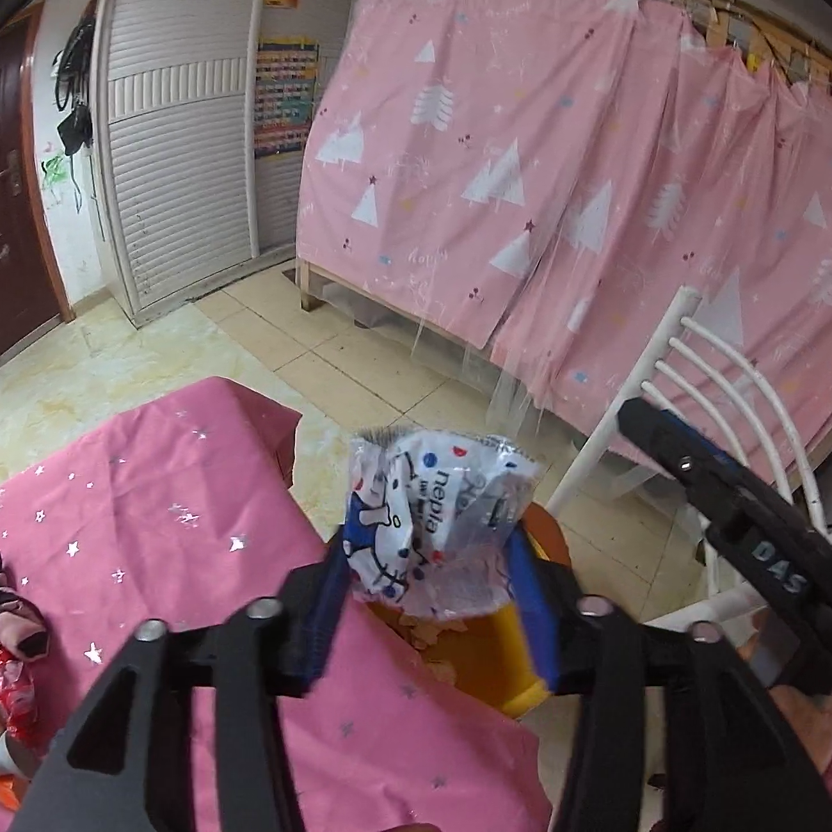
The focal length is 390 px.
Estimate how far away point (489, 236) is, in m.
1.041
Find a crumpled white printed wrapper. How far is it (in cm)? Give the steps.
Position in the image: (431, 512)
Edge pixels: (359, 517), (510, 534)
Size in the image = √((510 − 359)² + (534 − 517)²) = 152 px
Physical size ≈ 4.6 cm
Depth = focal length × physical size ÷ size in the image = 390 × 4.6 ÷ 152 = 11.8 cm
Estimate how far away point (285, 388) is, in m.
1.346
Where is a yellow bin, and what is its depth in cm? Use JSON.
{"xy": [489, 666], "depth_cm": 42.6}
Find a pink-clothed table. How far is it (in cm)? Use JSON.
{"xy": [137, 512], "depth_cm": 20.7}
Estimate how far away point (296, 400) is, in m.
1.319
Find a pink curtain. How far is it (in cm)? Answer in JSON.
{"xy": [553, 191], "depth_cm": 88.3}
